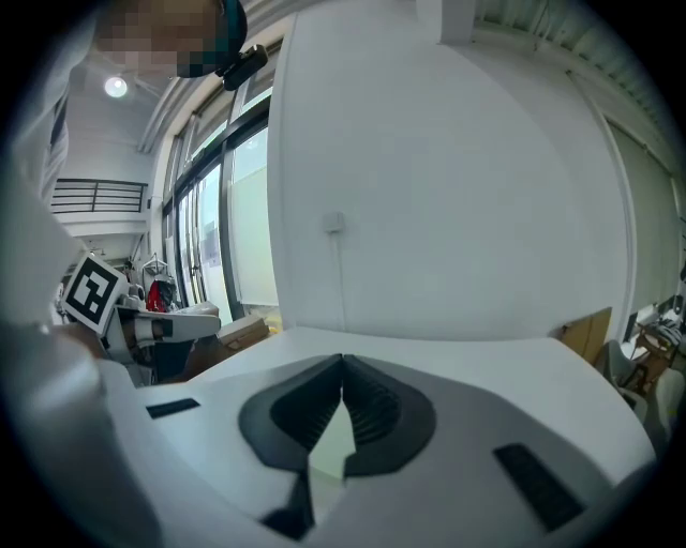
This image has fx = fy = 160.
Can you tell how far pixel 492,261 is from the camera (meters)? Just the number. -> 0.500
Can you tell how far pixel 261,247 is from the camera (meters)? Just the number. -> 1.331
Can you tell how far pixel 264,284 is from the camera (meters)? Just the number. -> 1.376
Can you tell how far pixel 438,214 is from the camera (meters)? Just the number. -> 0.554
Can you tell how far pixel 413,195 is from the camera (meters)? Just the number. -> 0.577
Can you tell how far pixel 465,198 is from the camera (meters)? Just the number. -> 0.508
